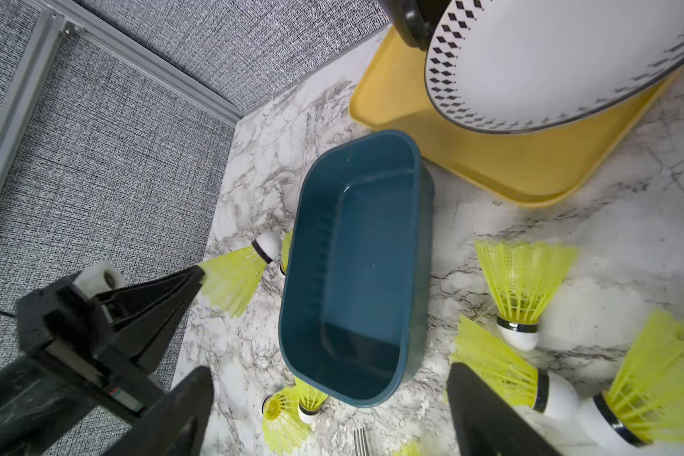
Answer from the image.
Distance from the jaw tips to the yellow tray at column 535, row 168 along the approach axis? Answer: roughly 16.9 centimetres
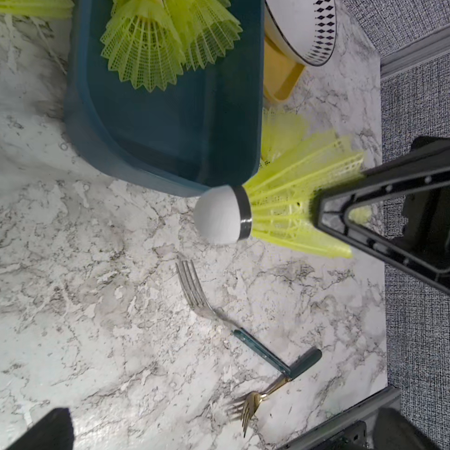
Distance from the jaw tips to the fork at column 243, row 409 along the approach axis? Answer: roughly 17.0 centimetres
